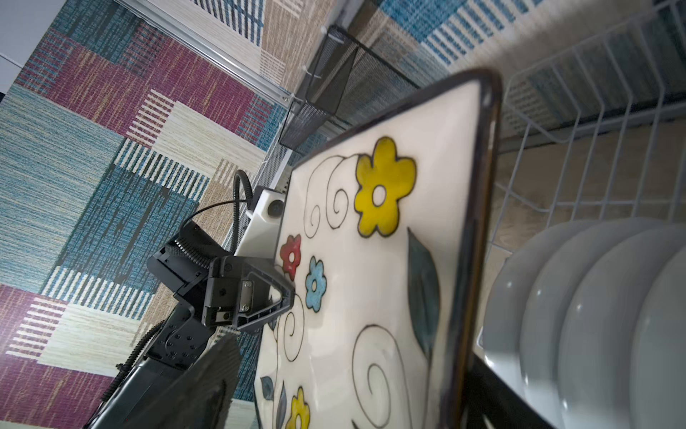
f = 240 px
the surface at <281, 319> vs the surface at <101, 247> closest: the surface at <281, 319>
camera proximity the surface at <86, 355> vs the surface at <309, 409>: the surface at <309, 409>
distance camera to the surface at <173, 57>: 25.6 inches
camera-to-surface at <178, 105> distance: 26.0 inches
